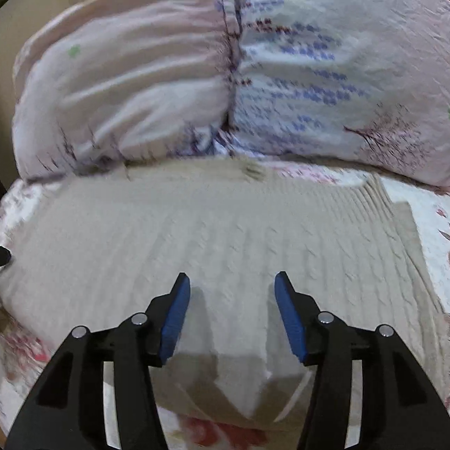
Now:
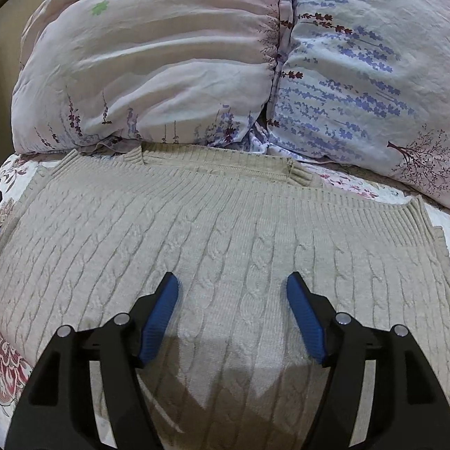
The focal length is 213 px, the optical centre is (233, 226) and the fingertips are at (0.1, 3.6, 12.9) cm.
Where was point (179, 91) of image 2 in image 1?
[147, 114]
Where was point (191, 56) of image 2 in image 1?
[153, 82]
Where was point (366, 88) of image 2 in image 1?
[311, 80]
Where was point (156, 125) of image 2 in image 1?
[134, 146]
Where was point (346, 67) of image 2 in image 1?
[288, 65]
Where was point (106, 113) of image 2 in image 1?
[93, 140]
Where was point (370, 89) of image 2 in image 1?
[315, 80]
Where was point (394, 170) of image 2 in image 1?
[357, 153]
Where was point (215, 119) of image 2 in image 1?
[179, 134]
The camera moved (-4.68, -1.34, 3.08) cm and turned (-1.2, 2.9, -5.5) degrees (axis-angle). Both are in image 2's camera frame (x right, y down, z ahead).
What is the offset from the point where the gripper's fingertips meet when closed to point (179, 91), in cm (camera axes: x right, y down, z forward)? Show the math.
Match in image 1: (147, 114)
Lens distortion: too large to triangulate
Depth by eye: about 17.9 cm
Right of the camera: about -5.4 cm
Down from the camera: about -13.7 cm
Offset = (right, down, depth) - fingertips = (-5.4, -13.7, 17.9) - (0.1, 3.6, 12.9) = (-5.5, -17.3, 5.0) cm
If I closed now, would that point be between the fingertips? no
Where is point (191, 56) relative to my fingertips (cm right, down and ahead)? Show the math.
Match in image 1: (153, 82)
Lens distortion: too large to triangulate
Depth by eye: about 16.4 cm
Right of the camera: about -4.3 cm
Down from the camera: about -17.4 cm
Offset = (right, down, depth) - fingertips = (-4.3, -17.4, 16.4) - (0.1, 3.6, 12.9) = (-4.4, -21.0, 3.5) cm
If I closed now, would that point be between the fingertips? no
